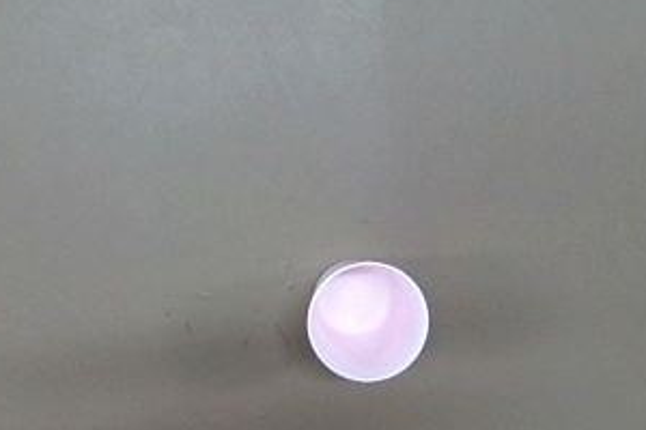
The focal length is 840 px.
Input: How far does the pink cup lie from the point of view of this shot? No need to be exact. Tell me briefly.
Output: Somewhere near 0.59 m.
Input: Jaw opening for the pink cup? No need to be exact. Answer in a sentence.
Output: I'd put it at 0.08 m.
